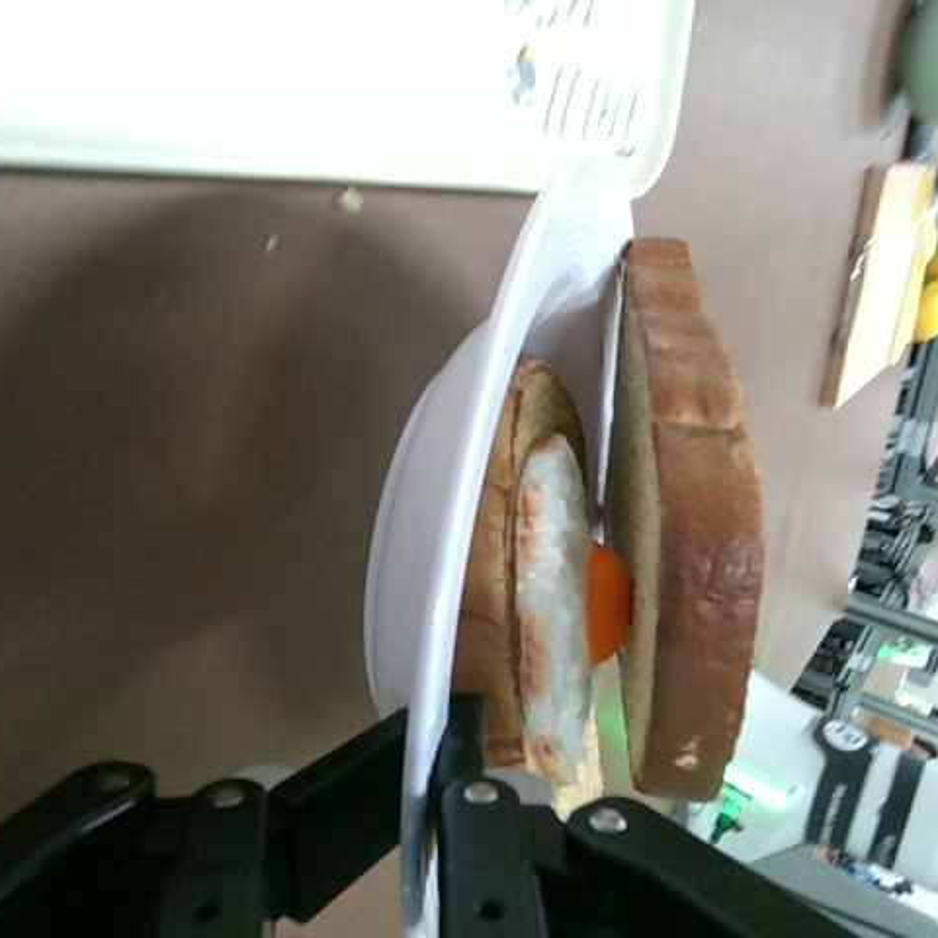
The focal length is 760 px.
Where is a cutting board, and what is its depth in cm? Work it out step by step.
Position in the image: (895, 229)
Edge pixels: (862, 385), (910, 163)
Size in the image = √((910 − 862)² + (385 − 163)²) = 227 px
Actual size ≈ 23.8 cm
Depth = focal length × actual size / size in the image = 760 × 23.8 / 227 = 79.7 cm
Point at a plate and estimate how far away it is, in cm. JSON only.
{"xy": [409, 536], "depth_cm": 15.6}
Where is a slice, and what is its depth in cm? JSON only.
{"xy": [682, 516], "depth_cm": 14.3}
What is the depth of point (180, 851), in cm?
9.9
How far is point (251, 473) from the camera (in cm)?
22.6
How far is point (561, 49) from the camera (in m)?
0.288
